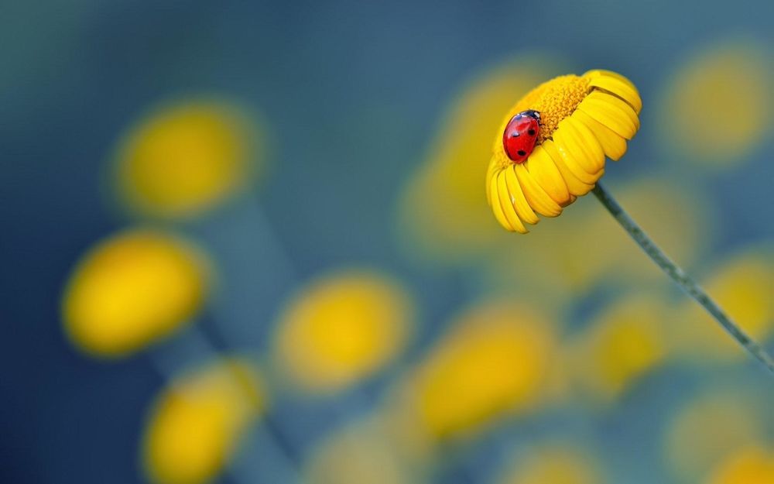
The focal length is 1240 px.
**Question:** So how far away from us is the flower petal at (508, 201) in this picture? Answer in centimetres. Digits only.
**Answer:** 17

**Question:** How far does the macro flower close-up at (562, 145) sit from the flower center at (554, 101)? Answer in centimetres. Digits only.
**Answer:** 1

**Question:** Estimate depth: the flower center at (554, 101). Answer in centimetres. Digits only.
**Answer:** 17

